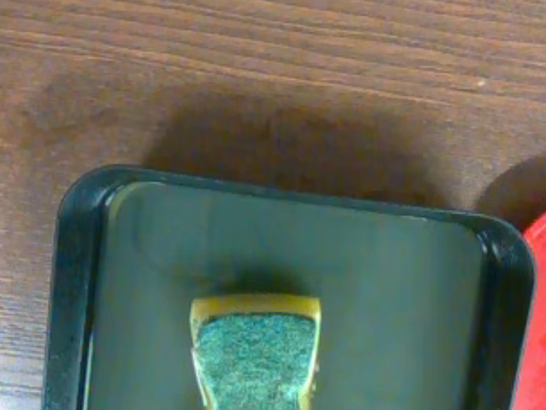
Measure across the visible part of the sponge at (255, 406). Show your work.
True span ≈ 4.6 cm
Edge pixels: (204, 406), (311, 406)
Span in pixels = 311 - 204 = 107 px
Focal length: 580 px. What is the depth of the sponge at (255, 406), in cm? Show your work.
Depth = focal length × true span / span in pixels = 580 × 4.6 / 107 = 24.9 cm
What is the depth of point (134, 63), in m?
0.264
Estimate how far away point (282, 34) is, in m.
0.261
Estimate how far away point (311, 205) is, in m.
0.262
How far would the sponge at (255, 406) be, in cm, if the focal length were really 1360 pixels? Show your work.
Depth = focal length × true span / span in pixels = 1360 × 4.6 / 107 = 58.5 cm
